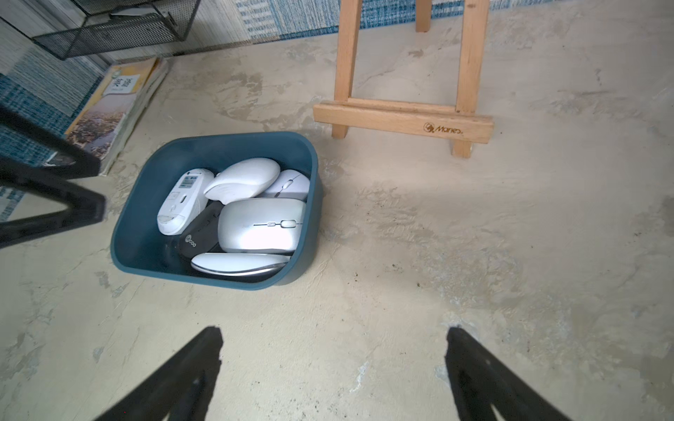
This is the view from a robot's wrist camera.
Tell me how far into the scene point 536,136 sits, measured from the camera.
26.9 centimeters
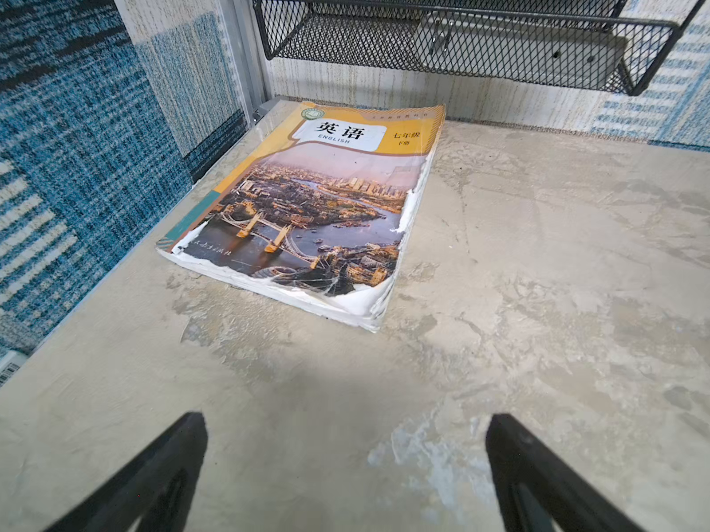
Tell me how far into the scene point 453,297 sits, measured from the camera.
20.6 centimeters
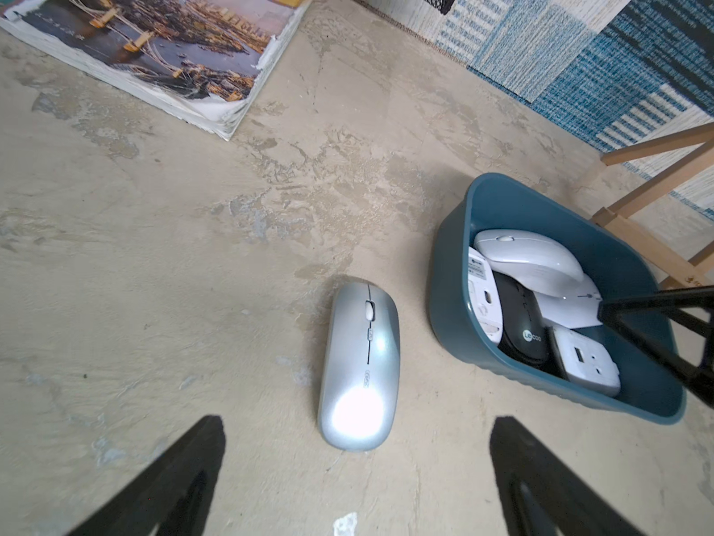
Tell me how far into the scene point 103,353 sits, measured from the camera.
17.6 centimeters
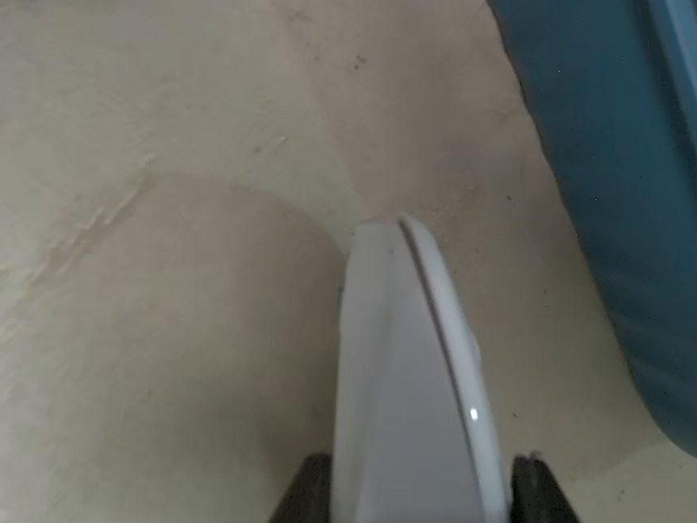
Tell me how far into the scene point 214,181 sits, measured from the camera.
12.6 centimeters
